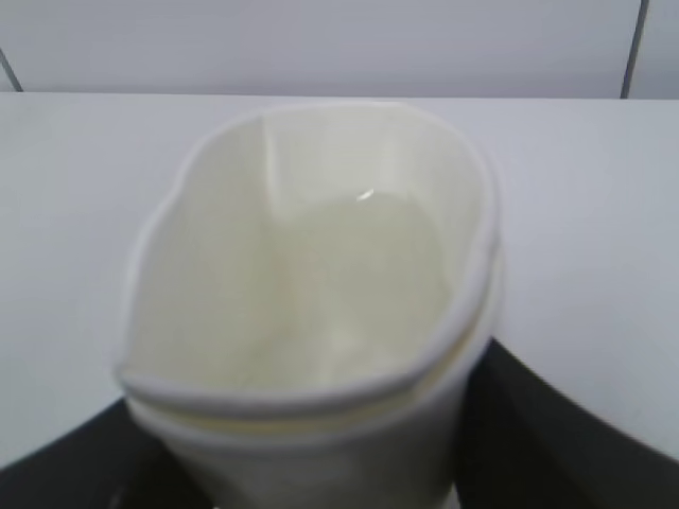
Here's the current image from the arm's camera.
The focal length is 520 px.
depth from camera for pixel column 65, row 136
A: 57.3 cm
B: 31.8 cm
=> B
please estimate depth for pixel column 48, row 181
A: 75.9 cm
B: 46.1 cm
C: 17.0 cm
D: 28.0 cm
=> D
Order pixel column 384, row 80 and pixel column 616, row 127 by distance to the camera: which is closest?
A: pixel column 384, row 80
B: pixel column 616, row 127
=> B
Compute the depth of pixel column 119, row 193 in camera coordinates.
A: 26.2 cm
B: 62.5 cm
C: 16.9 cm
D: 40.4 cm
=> A
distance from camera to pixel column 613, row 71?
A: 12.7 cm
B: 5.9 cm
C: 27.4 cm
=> C
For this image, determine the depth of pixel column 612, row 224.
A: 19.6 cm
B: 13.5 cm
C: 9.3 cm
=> A
